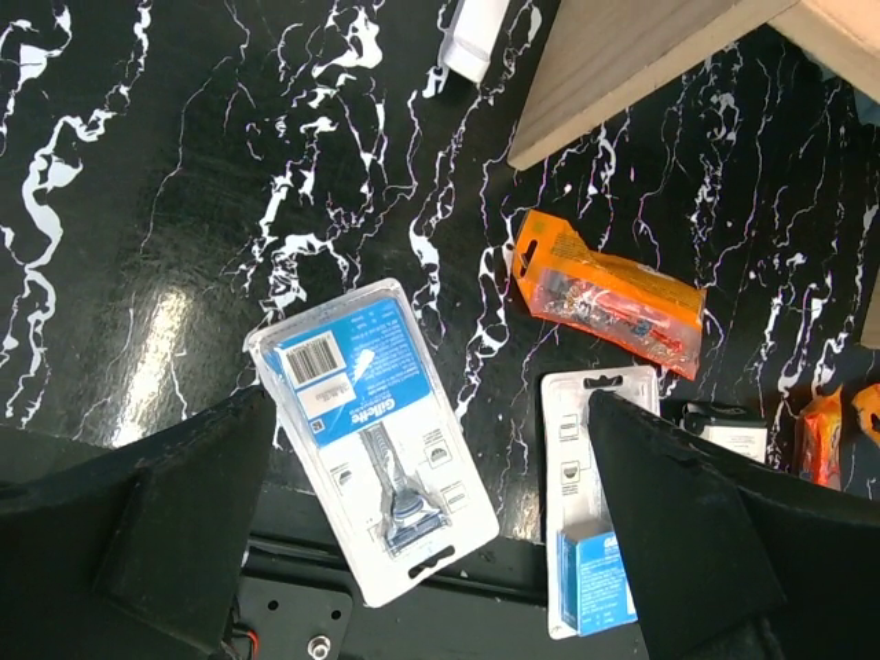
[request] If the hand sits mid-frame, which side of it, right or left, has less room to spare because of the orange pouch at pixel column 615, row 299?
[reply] right
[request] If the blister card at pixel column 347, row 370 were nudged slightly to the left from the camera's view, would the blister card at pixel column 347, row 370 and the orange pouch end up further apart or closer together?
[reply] further apart
